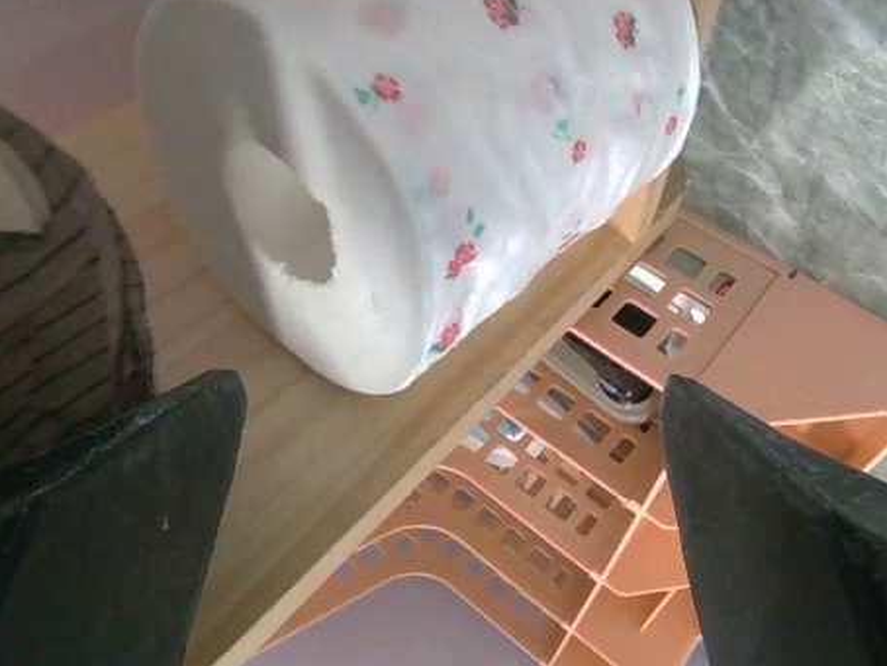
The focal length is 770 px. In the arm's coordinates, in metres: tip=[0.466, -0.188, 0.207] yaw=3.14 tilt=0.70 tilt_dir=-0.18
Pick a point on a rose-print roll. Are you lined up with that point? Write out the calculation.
Rose-print roll: pixel (398, 106)
Spot straight below the gripper: (852, 51)
Offset right in the picture: about -0.036 m
Offset up in the picture: about 0.041 m, ignoring height (the point only appears below the landing spot because of the viewpoint)
Picture right, in the arm's axes = (cos(yaw), sin(yaw)) = (cos(3.14), sin(3.14)) = (-1.000, 0.002)
Picture up, in the arm's axes = (-sin(yaw), cos(yaw)) = (-0.002, -1.000)
Move = offset right * picture right + offset up * picture up = -0.036 * (-1.000, 0.002) + 0.041 * (-0.002, -1.000) = (0.036, -0.041) m
Goal = tip + move = (0.466, -0.188) + (0.036, -0.041) = (0.502, -0.229) m
Distance to move = sqrt(0.036^2 + (-0.041)^2) = 0.055 m
Lined up (within 0.02 m)? 0.055 >= 0.02, so no
